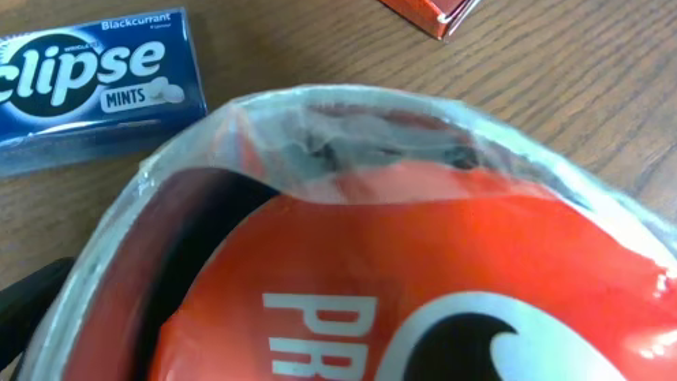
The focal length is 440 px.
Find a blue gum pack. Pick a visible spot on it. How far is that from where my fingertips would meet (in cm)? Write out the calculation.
Where the fingertips would meet: at (287, 295), depth ≈ 9.5 cm
Blue gum pack: at (68, 94), depth ≈ 12.4 cm
Ahead = object depth - fingertip depth = 12.4 - 9.5 = 2.9 cm
Right of the fingertips ≈ -6.1 cm
Down from the fingertips ≈ -4.6 cm
Distance = √(ahead² + right² + down²) = √(2.9² + (-6.1)² + (-4.6)²) = 8.2 cm
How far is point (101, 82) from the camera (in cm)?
12.6
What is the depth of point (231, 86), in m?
0.155
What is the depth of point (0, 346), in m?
0.064
